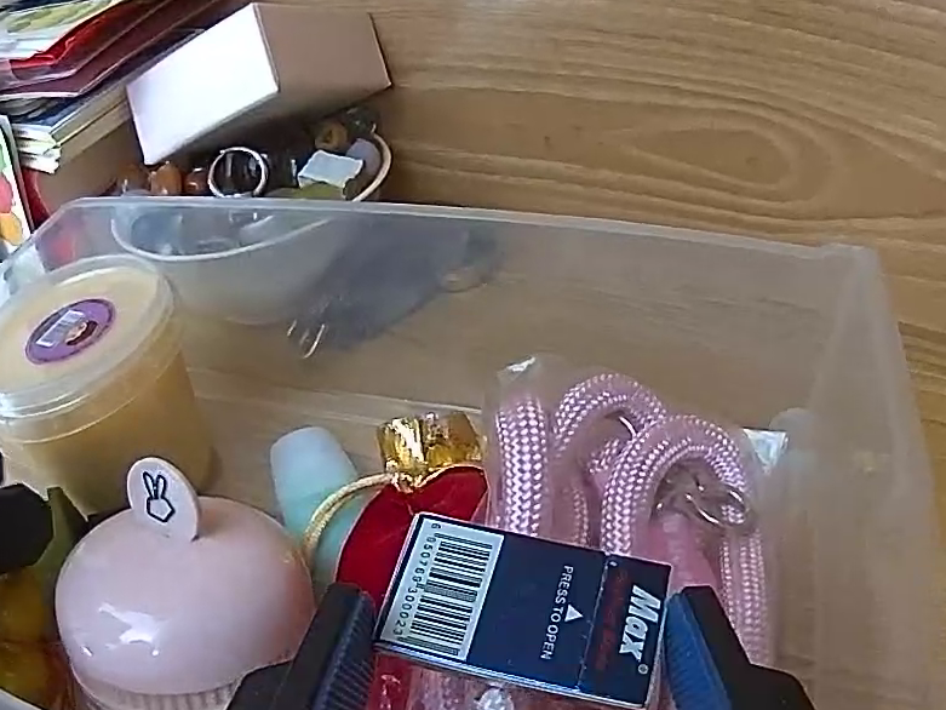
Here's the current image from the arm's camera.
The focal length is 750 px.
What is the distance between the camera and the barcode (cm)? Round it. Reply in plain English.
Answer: The barcode sits 12 cm from the camera.
